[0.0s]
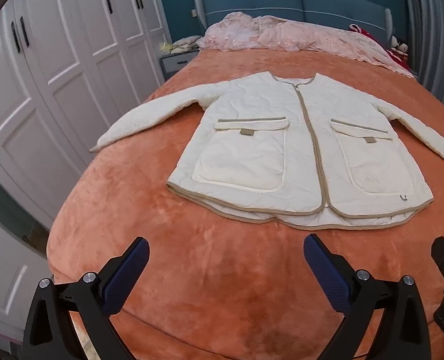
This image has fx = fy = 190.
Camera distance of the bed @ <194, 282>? about 22.6 cm
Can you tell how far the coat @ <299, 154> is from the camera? about 33.3 cm
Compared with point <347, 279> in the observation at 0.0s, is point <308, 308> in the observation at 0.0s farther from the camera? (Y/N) Y
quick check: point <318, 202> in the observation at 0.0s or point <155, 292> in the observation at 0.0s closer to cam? point <155, 292> in the observation at 0.0s
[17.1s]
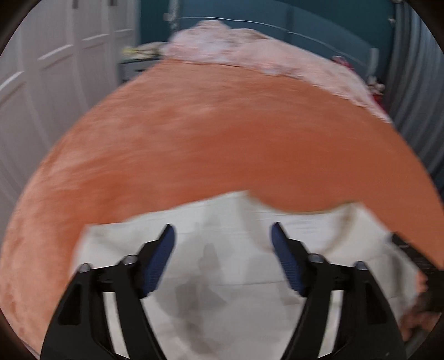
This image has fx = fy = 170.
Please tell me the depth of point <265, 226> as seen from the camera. about 21.0 cm
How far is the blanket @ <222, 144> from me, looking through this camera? about 30.9 cm
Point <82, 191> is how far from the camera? about 20.6 cm
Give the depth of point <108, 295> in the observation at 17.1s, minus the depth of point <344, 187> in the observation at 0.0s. -14.8 cm
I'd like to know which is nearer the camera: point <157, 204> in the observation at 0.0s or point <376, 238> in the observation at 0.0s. point <376, 238> in the observation at 0.0s
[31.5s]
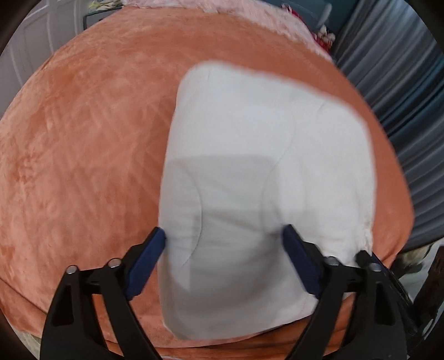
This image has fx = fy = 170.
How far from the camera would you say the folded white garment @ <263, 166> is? about 14.1 cm
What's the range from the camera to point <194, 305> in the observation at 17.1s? about 13.6 cm
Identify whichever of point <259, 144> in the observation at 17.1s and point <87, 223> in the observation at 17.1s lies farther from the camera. point <259, 144> in the observation at 17.1s
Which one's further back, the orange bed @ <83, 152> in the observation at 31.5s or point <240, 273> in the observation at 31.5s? the orange bed @ <83, 152> in the observation at 31.5s
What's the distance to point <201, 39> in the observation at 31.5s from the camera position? about 42.6 cm
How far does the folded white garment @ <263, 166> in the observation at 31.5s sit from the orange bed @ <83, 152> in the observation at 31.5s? about 23.7 cm
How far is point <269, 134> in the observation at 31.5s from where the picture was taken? about 15.3 cm
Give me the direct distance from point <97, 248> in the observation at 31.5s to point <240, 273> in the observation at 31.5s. about 15.5 cm
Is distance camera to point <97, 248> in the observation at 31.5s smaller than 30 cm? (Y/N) Y
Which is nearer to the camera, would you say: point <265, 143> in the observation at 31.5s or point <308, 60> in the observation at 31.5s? point <265, 143> in the observation at 31.5s
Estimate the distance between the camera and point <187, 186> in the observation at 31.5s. about 12.8 cm
